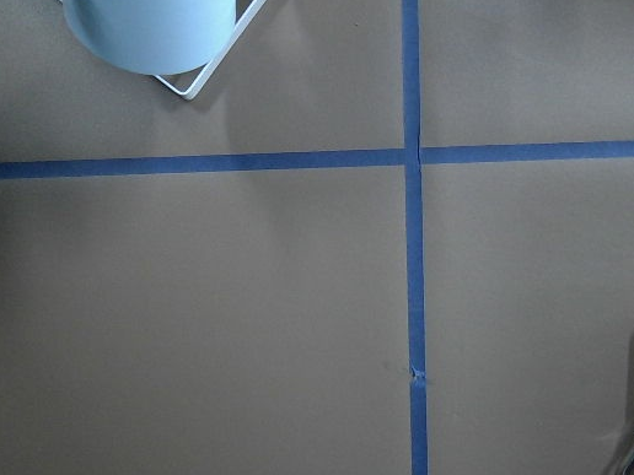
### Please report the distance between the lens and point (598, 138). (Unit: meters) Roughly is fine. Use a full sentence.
Looking through the camera, point (598, 138) is about 0.35 m away.

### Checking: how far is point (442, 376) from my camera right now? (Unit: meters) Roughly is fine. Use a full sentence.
The camera sees point (442, 376) at a depth of 0.35 m.

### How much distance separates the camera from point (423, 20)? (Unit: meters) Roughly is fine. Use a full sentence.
In this image, the depth of point (423, 20) is roughly 0.34 m.

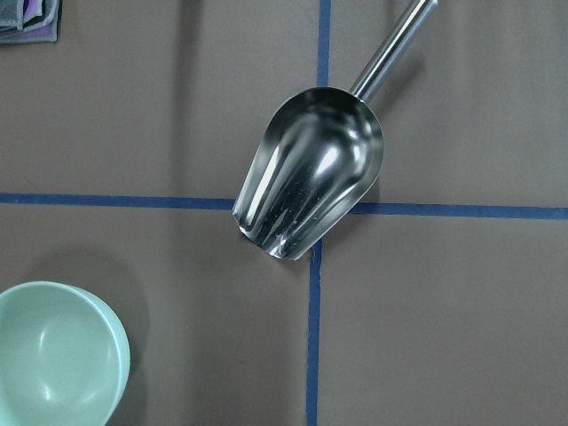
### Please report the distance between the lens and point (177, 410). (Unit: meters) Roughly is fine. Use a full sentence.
Looking through the camera, point (177, 410) is about 0.37 m away.

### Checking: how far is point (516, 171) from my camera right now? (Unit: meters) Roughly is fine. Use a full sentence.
The camera sees point (516, 171) at a depth of 0.35 m.

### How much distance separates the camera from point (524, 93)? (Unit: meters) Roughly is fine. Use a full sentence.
In this image, the depth of point (524, 93) is roughly 0.35 m.

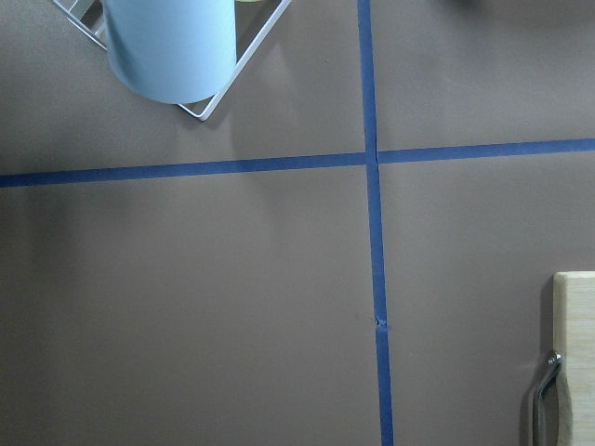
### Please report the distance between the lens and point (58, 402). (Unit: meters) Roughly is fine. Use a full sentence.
Looking through the camera, point (58, 402) is about 0.35 m away.

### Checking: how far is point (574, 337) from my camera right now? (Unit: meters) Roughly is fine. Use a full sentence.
The camera sees point (574, 337) at a depth of 0.33 m.

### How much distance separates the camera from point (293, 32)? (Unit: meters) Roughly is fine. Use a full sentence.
In this image, the depth of point (293, 32) is roughly 0.34 m.

